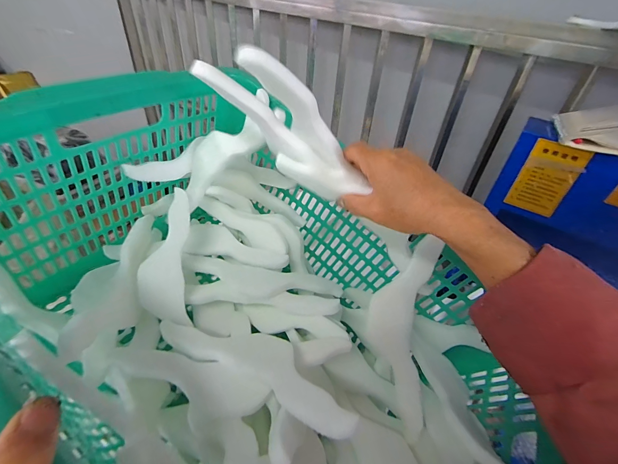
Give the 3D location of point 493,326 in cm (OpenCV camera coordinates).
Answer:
(16.9, 8.6, 27.8)

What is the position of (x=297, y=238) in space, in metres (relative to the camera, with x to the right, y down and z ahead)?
(-0.018, 0.010, 0.485)

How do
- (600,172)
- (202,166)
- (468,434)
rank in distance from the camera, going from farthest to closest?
(600,172)
(202,166)
(468,434)

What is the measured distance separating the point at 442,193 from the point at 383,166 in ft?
0.194

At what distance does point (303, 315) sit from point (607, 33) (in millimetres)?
653

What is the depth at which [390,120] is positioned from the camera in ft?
2.798

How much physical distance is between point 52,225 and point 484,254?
1.516 feet

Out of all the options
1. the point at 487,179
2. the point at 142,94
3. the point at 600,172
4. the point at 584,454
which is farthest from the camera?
the point at 487,179

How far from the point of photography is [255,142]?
0.370 meters

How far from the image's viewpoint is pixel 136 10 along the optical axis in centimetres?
115.3

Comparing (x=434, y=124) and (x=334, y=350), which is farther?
(x=434, y=124)

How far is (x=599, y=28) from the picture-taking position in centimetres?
48.9

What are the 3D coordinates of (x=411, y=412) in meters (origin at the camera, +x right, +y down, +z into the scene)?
(0.118, 0.207, 0.348)

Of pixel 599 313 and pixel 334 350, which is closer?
pixel 599 313

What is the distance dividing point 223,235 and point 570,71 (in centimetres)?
68.9

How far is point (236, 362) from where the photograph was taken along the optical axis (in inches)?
12.33

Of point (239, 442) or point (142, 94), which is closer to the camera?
point (239, 442)

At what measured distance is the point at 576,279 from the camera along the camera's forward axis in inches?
9.54

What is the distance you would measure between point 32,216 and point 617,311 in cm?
55.5

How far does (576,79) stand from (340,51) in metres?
0.502

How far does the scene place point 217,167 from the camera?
429 millimetres

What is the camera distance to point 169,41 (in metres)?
1.141

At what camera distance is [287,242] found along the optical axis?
0.484 meters
